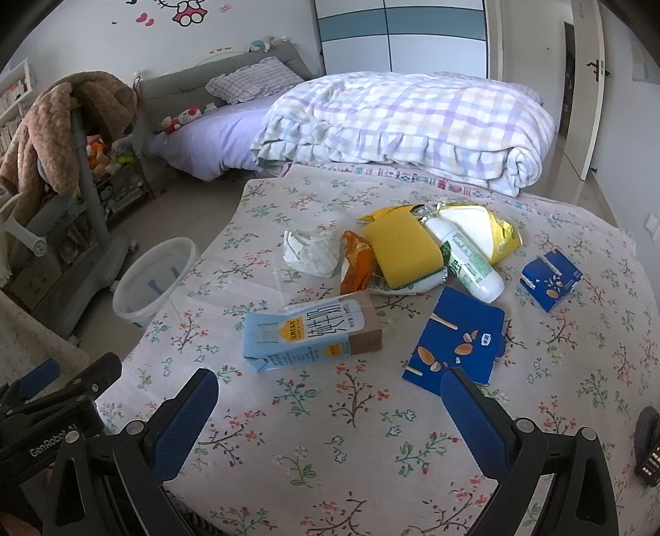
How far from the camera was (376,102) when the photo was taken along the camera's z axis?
1.519 feet

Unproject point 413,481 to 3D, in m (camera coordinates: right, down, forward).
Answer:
(0.063, 0.156, 0.143)

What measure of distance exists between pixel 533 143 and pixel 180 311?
1.819 ft

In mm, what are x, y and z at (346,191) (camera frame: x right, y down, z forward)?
(29, -134, 450)

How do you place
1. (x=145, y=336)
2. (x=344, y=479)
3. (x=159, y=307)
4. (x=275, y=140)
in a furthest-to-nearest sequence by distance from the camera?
(x=275, y=140) > (x=159, y=307) > (x=145, y=336) > (x=344, y=479)

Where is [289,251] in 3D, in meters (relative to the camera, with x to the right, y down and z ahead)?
(-0.046, -0.019, 0.301)

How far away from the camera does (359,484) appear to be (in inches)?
5.81

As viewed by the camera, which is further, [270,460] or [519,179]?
[519,179]

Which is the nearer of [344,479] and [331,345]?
[344,479]

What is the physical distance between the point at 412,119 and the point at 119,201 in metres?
1.738

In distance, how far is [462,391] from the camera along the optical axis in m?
0.083

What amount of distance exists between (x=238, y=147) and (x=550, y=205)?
3.019 ft

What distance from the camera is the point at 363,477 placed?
0.152 metres

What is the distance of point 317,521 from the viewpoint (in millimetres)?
127

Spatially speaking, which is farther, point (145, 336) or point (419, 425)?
point (145, 336)

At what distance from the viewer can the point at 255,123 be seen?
756 mm

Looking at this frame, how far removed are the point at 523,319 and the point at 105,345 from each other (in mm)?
1090

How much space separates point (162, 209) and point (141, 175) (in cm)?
39.5

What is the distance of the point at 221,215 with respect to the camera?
1098mm

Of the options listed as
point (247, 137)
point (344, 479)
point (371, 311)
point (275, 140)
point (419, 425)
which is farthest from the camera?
point (247, 137)

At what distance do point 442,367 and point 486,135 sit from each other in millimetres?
365

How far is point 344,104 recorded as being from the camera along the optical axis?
20.41 inches

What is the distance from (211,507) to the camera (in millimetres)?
133
